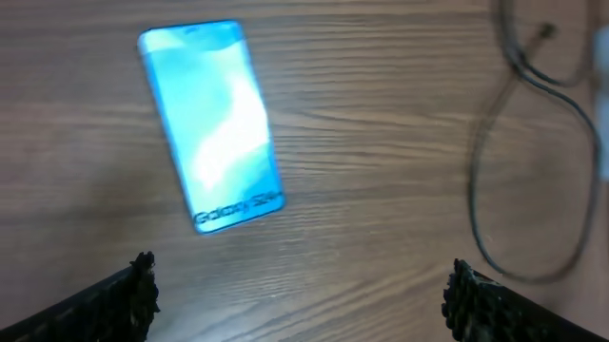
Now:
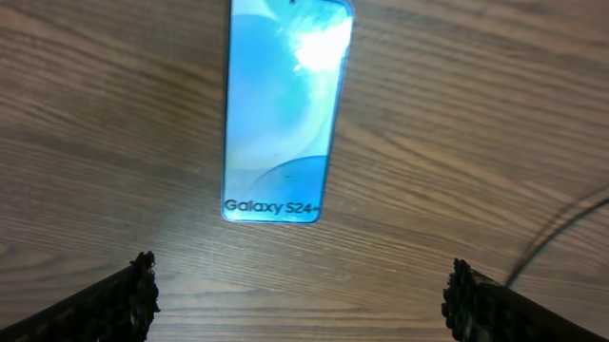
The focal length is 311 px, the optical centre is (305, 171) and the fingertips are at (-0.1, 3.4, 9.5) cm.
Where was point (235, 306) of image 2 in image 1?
[244, 330]
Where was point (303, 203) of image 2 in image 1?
[264, 193]
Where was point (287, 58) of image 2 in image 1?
[204, 71]
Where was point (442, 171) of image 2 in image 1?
[368, 127]
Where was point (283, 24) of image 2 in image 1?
[192, 48]
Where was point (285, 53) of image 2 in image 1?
[202, 68]
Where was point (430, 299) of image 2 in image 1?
[419, 247]
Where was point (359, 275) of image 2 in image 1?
[346, 248]
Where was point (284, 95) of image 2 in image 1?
[212, 99]
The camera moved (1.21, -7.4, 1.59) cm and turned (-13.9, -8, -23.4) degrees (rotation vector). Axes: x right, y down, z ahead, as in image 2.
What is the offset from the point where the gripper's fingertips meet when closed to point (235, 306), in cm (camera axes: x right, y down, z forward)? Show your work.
In image 1: (244, 330)
Lens distortion: small
With the camera's turn undone = (244, 330) rotated by (13.9, 8, 23.4) degrees = (253, 218)
Shift in y = 218 - 306 = -88 px
Pixels from centre = 218 - 171 = 47 px
Depth = (focal length · move down - pixels from centre · move ahead) / shift = (311 · (-7.4) - 47 · 1.59) / (-88) = (-2301.4 - 74.73) / (-88) = -2376.13 / (-88) = 27.0 cm
Right of the camera = (x - centre x) · depth / focal length = (235 - 305) · 27.0 / 311 = -6.1 cm
Down from the camera = (y - centre y) · depth / focal length = (306 - 171) · 27.0 / 311 = 11.7 cm
From the fingertips = (right, down, depth) - fingertips = (-6.1, 11.7, 27.0) - (-0.1, 3.4, 9.5) = (-6.0, 8.3, 17.5) cm
Between the fingers? no
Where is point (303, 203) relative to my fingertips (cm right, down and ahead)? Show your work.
In image 1: (264, 193)
Lens distortion: small
With the camera's turn undone = (264, 193) rotated by (13.9, 8, 23.4) degrees = (316, 110)
Shift in y = 110 - 203 = -93 px
Pixels from centre = 110 - 171 = -61 px
Depth = (focal length · move down - pixels from centre · move ahead) / shift = (311 · (-7.4) - (-61) · 1.59) / (-93) = (-2301.4 - (-96.99)) / (-93) = -2204.41 / (-93) = 23.7 cm
Right of the camera = (x - centre x) · depth / focal length = (303 - 305) · 23.7 / 311 = -0.2 cm
Down from the camera = (y - centre y) · depth / focal length = (203 - 171) · 23.7 / 311 = 2.4 cm
From the fingertips = (right, down, depth) - fingertips = (-0.2, 2.4, 23.7) - (-0.1, 3.4, 9.5) = (-0.1, -1.0, 14.2) cm
Between the fingers? no
